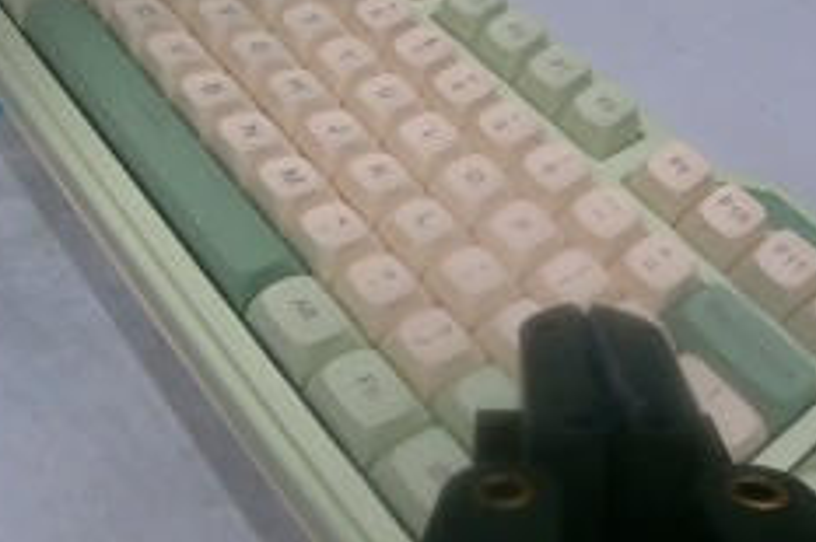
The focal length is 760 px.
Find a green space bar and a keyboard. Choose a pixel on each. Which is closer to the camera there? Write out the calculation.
Green space bar: pixel (246, 257), depth: about 16.8 cm
Keyboard: pixel (358, 166), depth: about 18.9 cm
Comparison: 16.8 < 18.9
Answer: green space bar
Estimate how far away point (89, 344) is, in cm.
18.0
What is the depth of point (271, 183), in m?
0.18
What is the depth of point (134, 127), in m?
0.18
